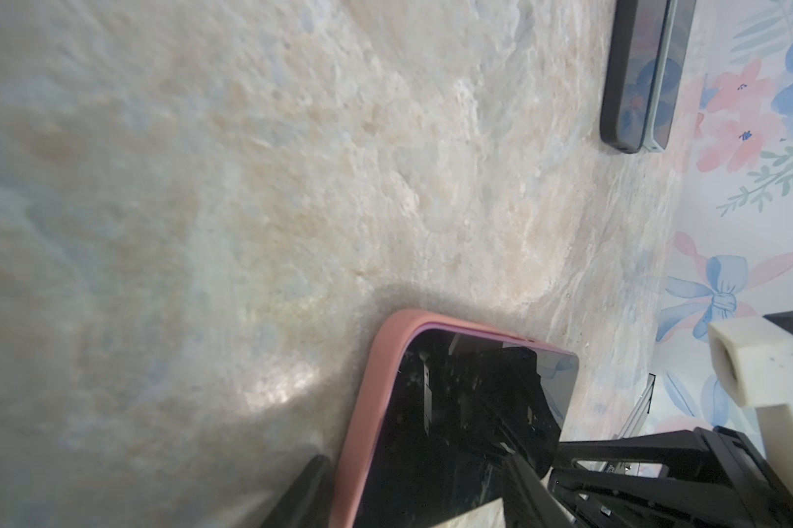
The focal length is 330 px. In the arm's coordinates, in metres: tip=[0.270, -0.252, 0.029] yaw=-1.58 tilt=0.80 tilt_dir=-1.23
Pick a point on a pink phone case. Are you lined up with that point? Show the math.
Pink phone case: pixel (409, 321)
Spot straight below the gripper: (393, 459)
Error right in the picture ≈ 0.009 m
Error up in the picture ≈ 0.038 m
Picture right, in the arm's axes = (cos(yaw), sin(yaw)) = (cos(-1.58), sin(-1.58)) = (-0.009, -1.000)
Picture up, in the arm's axes = (-sin(yaw), cos(yaw)) = (1.000, -0.009)
Move = error right × picture right + error up × picture up = 0.009 × (-0.009, -1.000) + 0.038 × (1.000, -0.009) = (0.038, -0.009) m
Target = tip + move = (0.270, -0.252) + (0.038, -0.009) = (0.308, -0.261) m
Distance to move = √(0.038² + (-0.009)²) = 0.039 m
Lined up (within 0.02 m)? 0.039 ≥ 0.02, so no
